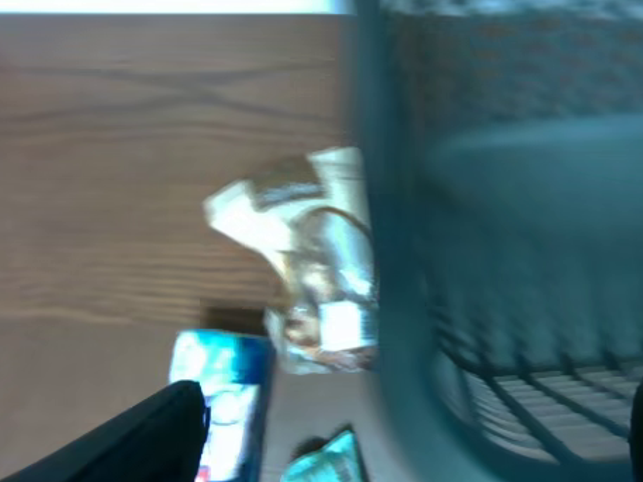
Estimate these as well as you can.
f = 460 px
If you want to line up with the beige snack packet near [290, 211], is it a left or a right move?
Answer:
left
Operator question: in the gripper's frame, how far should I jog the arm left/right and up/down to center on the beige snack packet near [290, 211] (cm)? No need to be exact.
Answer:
8 centimetres left, 8 centimetres down
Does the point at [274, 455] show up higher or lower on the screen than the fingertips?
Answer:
lower
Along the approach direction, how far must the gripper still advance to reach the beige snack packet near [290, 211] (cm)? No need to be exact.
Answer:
~31 centimetres
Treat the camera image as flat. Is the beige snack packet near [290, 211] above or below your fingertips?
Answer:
above
